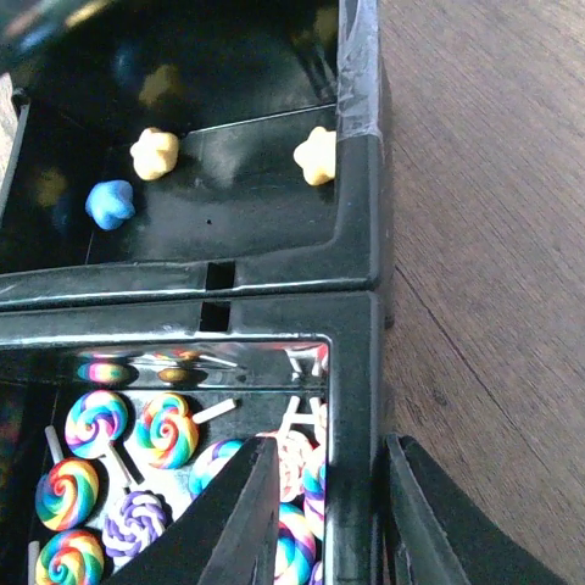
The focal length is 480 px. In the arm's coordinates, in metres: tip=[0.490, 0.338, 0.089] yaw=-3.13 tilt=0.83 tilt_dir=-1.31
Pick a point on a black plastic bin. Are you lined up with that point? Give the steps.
Black plastic bin: pixel (239, 76)
Going straight down, the gripper lands at: (329, 464)
Gap right in the picture ~ -0.047 m
Gap up in the picture ~ 0.148 m
Picture right, in the arm's axes = (cos(yaw), sin(yaw)) = (cos(-3.13), sin(-3.13)) = (-1.000, -0.012)
Picture up, in the arm's axes = (-sin(yaw), cos(yaw)) = (0.012, -1.000)
Move = gap right * picture right + gap up * picture up = -0.047 * (-1.000, -0.012) + 0.148 * (0.012, -1.000) = (0.049, -0.147) m
New position = tip + move = (0.490, 0.338) + (0.049, -0.147) = (0.539, 0.191) m
Distance to move = sqrt(0.049**2 + (-0.147)**2) = 0.155 m
Lined up (within 0.02 m)? 0.155 >= 0.02, so no
